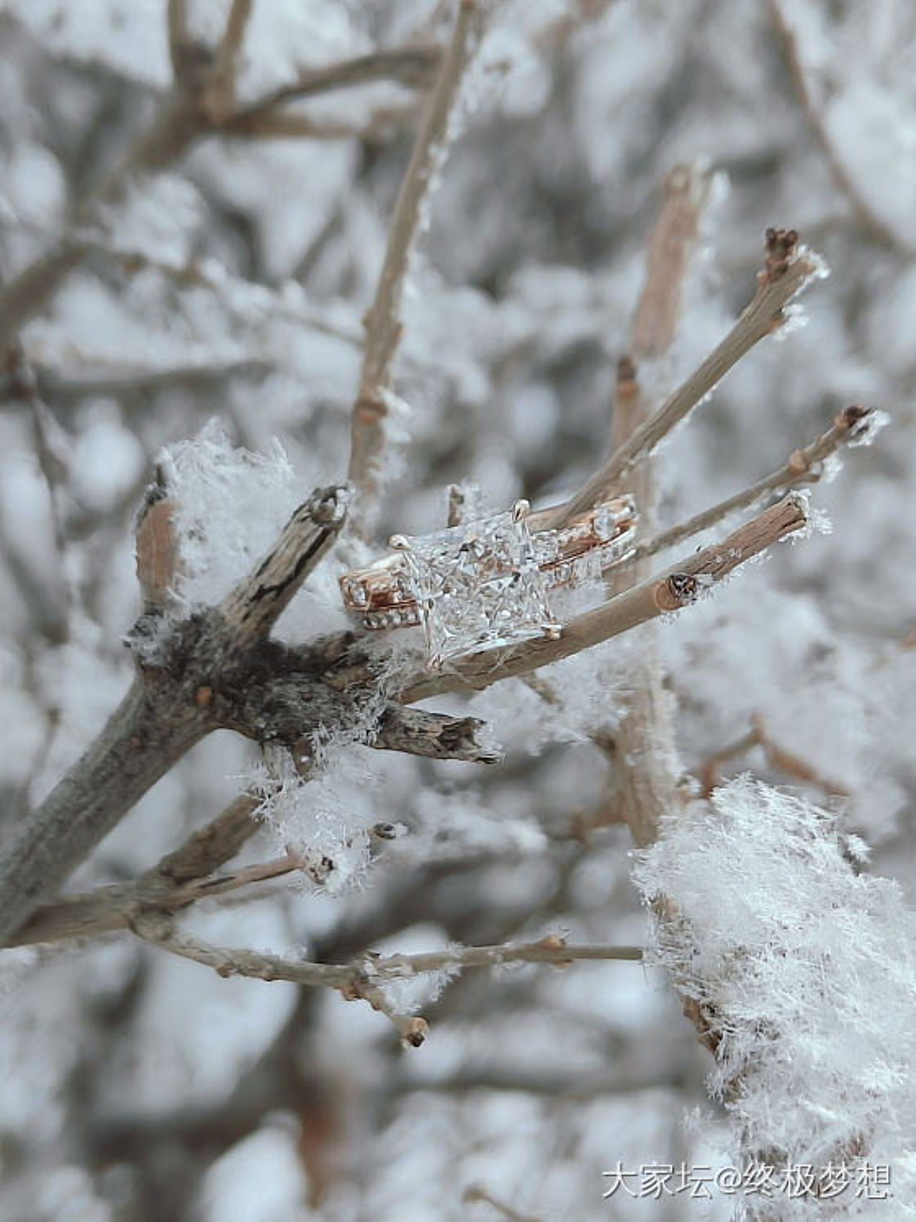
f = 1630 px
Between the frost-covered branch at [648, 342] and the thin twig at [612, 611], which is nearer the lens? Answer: The thin twig
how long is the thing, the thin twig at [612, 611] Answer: 0.029m
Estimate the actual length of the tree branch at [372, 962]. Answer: 0.032m
